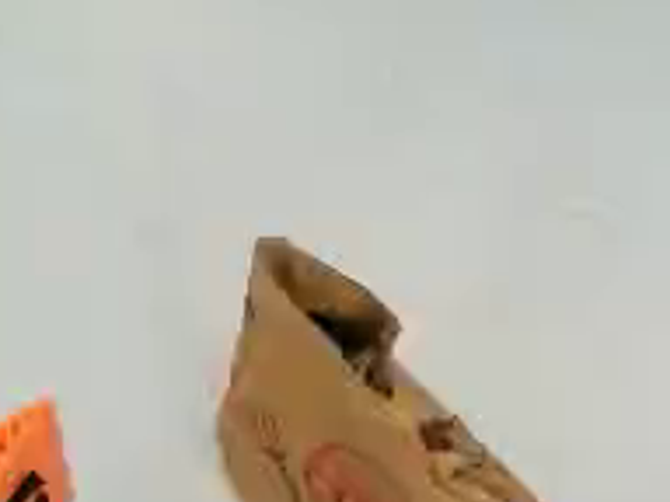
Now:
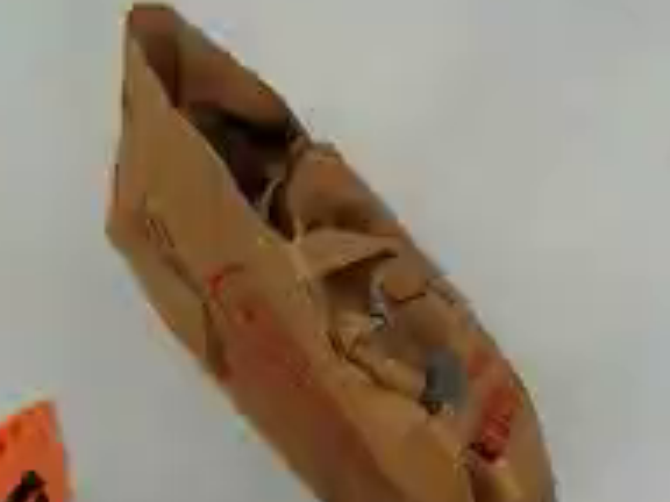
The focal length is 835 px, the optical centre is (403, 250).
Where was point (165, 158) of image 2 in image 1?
[280, 349]
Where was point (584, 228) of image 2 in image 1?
[610, 404]
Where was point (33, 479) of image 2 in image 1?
on the gripper
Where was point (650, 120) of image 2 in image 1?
[649, 307]
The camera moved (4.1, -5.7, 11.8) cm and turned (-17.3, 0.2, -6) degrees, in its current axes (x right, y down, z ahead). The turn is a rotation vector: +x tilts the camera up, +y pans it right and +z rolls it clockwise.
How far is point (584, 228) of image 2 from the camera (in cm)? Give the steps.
Same point in image 1: (610, 404)
Lens distortion: small
Without the rotation = (610, 404) rotated by (17.3, -0.2, 6) degrees = (600, 171)
Disparity in y = 171 - 228 = -57 px
Pixels from centre = 171 - 250 = -79 px
Depth = (focal length * move down - pixels from centre * move ahead) / disparity = (835 * (-5.7) - (-79) * 11.8) / (-57) = (-4759.5 - (-932.2)) / (-57) = -3827.3 / (-57) = 67.1 cm
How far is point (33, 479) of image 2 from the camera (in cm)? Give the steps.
Same point in image 1: it moves with the camera, so can't triangulate
Depth by eye ≈ 16.4 cm
